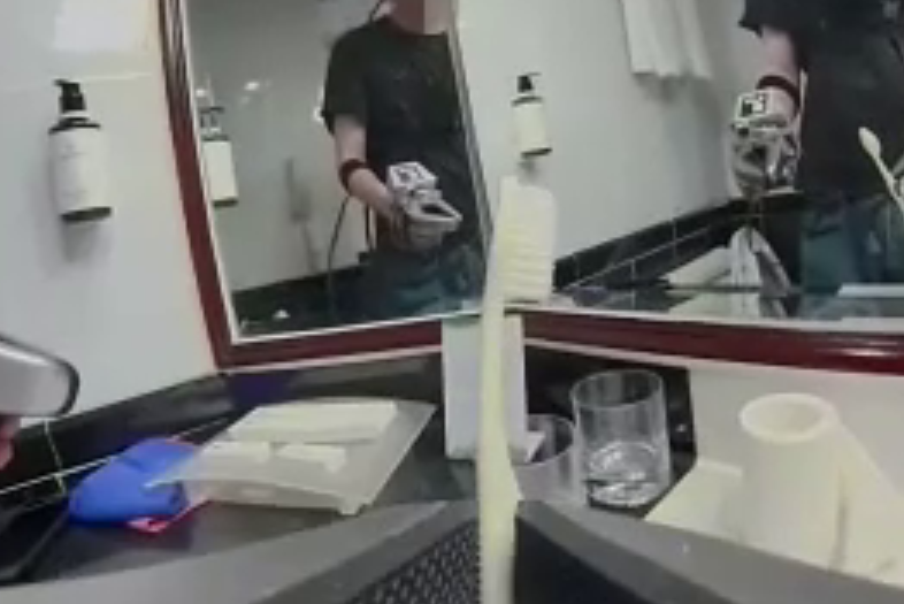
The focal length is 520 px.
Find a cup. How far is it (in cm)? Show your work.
Position in the image: (615, 405)
Opposite edges: (577, 445), (667, 436)
Size in the image = √((667 − 577)² + (445 − 436)²) = 90 px
True size ≈ 7.4 cm
Distance from the camera = focal length × true size ÷ size in the image = 520 × 7.4 ÷ 90 = 42.8 cm
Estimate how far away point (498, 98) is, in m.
1.02
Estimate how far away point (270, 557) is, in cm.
7.6
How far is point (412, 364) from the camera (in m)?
0.60
